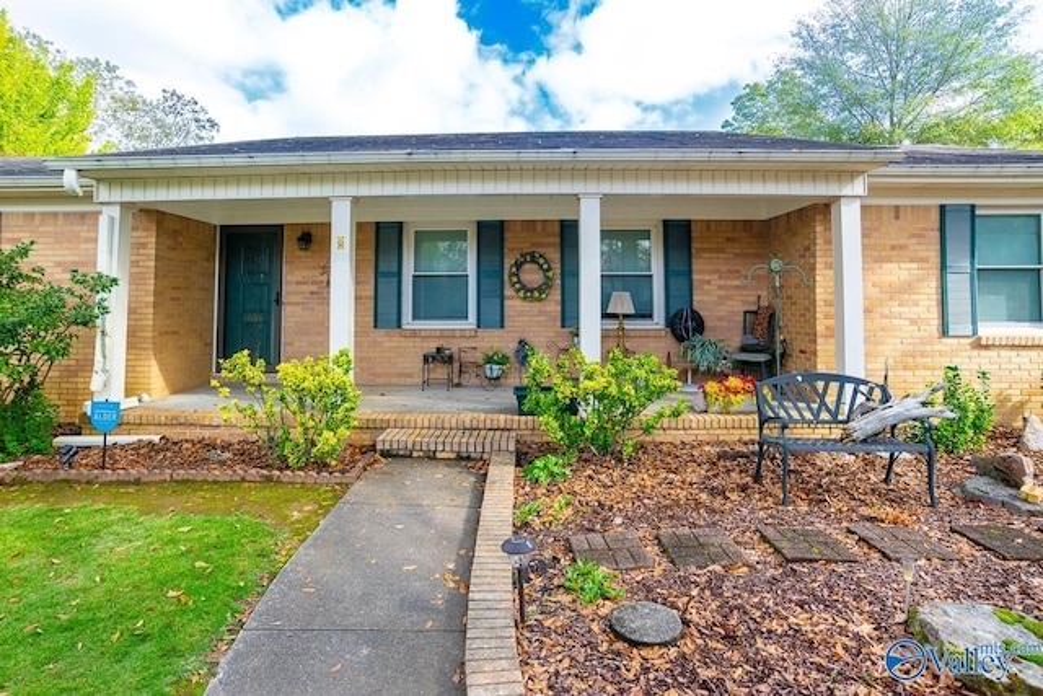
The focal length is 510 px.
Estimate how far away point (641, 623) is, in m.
2.10
